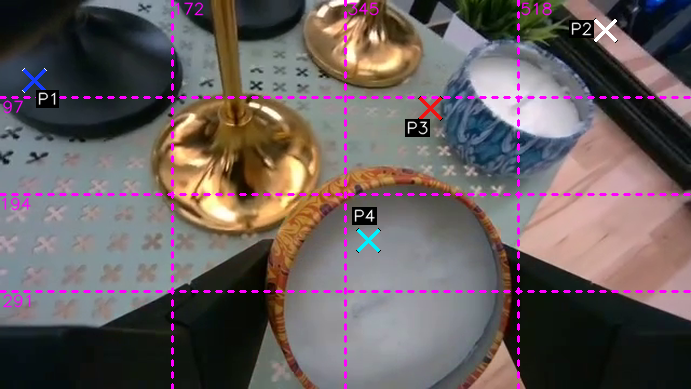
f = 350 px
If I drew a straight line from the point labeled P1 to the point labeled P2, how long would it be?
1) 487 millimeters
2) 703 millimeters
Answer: 2) 703 millimeters
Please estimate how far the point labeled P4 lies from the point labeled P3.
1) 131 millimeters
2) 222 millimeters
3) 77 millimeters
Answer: 1) 131 millimeters
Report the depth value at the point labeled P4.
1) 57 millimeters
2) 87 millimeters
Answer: 2) 87 millimeters
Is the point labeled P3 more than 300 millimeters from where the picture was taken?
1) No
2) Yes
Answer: 1) No
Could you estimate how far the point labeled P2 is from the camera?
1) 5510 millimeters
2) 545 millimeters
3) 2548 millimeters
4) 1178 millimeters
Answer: 2) 545 millimeters
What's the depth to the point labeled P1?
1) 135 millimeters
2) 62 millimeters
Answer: 1) 135 millimeters
